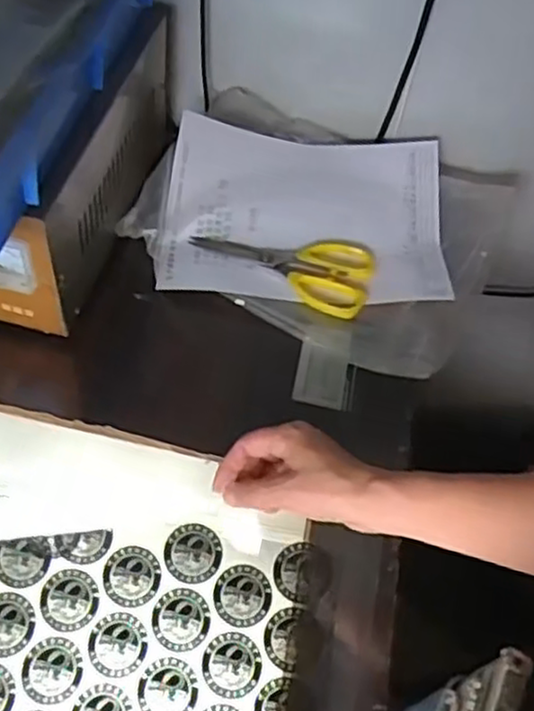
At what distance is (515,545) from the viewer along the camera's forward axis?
42.1 cm

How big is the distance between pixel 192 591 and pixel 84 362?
9.73 inches

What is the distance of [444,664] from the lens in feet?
4.048

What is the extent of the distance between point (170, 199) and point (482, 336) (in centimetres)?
48.2

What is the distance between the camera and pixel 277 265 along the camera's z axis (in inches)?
28.41

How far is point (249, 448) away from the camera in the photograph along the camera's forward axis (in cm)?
52.3

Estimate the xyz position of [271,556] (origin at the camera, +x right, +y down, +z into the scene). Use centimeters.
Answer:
(0.3, 15.5, 56.5)

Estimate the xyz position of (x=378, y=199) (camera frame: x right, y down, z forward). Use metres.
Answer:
(0.121, -0.170, 0.777)

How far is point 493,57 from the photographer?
73.1cm

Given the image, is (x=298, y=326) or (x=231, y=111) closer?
(x=298, y=326)

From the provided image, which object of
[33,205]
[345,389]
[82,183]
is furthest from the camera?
[82,183]

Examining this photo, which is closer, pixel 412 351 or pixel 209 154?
pixel 412 351

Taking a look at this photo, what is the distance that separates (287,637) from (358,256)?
37.8 centimetres

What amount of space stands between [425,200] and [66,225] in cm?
38.0

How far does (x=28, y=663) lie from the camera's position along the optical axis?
19.65 inches

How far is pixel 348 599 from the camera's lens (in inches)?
24.67

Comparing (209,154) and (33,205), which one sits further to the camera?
(209,154)

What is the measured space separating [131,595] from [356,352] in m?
0.292

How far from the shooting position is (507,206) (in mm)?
761

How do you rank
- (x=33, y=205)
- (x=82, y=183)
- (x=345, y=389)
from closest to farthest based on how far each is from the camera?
(x=33, y=205) → (x=345, y=389) → (x=82, y=183)

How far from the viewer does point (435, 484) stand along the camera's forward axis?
444 millimetres

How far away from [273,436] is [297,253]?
0.897 ft

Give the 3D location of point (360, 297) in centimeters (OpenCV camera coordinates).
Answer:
(9.2, -5.8, 71.1)
